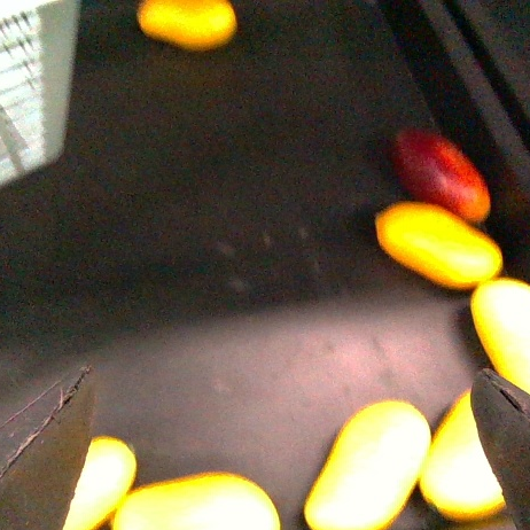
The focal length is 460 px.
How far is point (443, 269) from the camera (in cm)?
44.2
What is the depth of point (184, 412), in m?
0.405
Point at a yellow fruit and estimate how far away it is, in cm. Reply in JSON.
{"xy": [368, 476], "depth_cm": 34.3}
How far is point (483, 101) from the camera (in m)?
0.476
